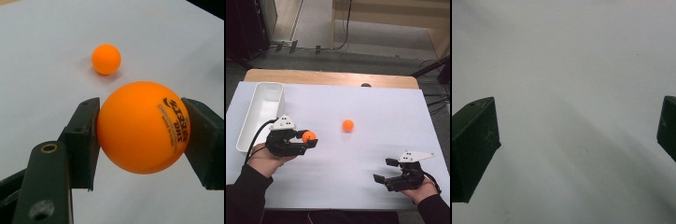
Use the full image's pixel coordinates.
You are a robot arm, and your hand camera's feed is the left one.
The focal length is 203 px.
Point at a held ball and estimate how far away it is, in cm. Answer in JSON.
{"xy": [106, 59], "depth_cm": 26.2}
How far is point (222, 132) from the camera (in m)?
0.073
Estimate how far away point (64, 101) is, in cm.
24.8
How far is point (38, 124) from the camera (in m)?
0.223
